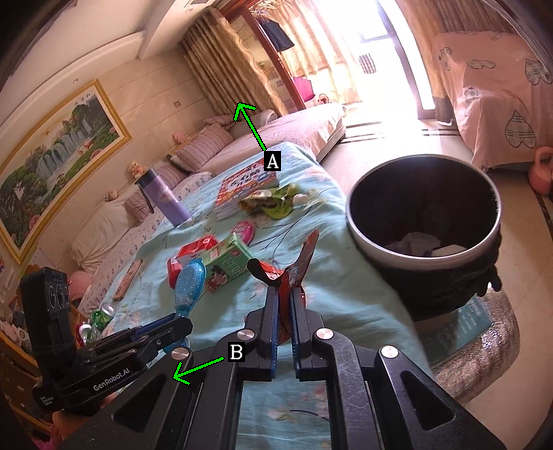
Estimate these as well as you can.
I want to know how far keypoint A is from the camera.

233.6 cm

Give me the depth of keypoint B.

5.2 cm

